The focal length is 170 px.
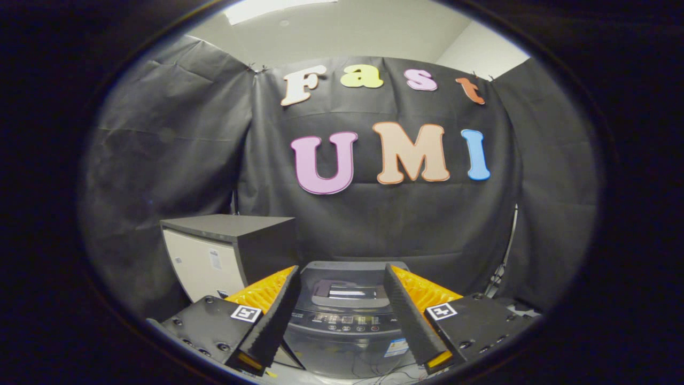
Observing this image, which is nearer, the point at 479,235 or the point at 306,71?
the point at 479,235

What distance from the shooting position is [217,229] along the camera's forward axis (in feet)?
1.036

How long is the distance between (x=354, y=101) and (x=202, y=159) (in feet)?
2.520

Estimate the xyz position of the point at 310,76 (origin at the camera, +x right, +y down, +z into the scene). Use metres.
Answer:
(-0.204, -0.819, 0.757)

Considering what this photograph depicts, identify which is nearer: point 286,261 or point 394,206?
point 286,261

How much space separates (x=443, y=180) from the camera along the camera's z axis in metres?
0.674

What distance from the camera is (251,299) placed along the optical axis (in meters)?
0.076

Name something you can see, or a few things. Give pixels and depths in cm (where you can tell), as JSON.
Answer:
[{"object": "boxy cabinet", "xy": [214, 251], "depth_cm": 29.1}, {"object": "control panel", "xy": [348, 321]}, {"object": "dark grey top-loading washing machine", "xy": [348, 341]}, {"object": "black cloth wall", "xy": [160, 149]}]

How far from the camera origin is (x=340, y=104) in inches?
28.83

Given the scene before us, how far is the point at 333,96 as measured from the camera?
739mm

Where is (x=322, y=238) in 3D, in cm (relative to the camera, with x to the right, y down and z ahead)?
(-10.2, 20.0, 75.8)

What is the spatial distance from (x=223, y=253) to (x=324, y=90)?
0.924m

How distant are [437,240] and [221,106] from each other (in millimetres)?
1311

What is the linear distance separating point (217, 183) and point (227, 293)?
1.901 feet

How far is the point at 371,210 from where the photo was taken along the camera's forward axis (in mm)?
724

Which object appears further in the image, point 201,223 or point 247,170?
point 247,170

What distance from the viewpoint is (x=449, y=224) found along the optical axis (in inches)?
26.61

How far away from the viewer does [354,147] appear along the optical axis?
72.4 centimetres
